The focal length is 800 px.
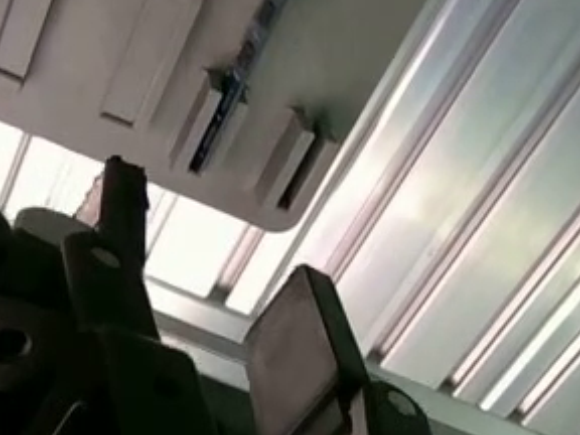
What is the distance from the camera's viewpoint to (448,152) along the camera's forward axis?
1.084 ft

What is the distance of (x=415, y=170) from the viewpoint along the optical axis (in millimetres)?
332

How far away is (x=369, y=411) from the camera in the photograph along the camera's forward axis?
12.2cm

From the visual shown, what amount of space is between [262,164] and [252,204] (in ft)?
0.056

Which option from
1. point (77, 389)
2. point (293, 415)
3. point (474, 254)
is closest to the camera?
point (77, 389)

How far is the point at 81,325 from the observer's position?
0.099 metres

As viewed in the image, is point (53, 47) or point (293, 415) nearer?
point (293, 415)

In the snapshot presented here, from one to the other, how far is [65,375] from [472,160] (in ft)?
0.850

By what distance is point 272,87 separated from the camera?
30.4 centimetres

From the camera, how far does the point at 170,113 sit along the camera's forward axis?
0.302 m

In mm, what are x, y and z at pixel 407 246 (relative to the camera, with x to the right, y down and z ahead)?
(48, 13, 346)

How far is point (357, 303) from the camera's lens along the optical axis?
1.165 ft

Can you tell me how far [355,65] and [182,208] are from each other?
86 mm

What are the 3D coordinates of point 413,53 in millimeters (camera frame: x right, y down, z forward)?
(44, -59, 312)

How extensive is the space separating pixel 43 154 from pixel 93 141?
0.076 ft

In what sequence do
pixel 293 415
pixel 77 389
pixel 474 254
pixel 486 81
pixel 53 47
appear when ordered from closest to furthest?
pixel 77 389 → pixel 293 415 → pixel 53 47 → pixel 486 81 → pixel 474 254

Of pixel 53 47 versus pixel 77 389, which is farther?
pixel 53 47

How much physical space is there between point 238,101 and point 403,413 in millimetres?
175

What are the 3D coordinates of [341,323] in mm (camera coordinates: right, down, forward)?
(9, 19, 146)

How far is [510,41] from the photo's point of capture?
315mm

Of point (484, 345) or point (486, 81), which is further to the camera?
point (484, 345)

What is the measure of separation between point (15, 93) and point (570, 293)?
246 millimetres

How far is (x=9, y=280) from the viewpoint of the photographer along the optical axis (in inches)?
4.11
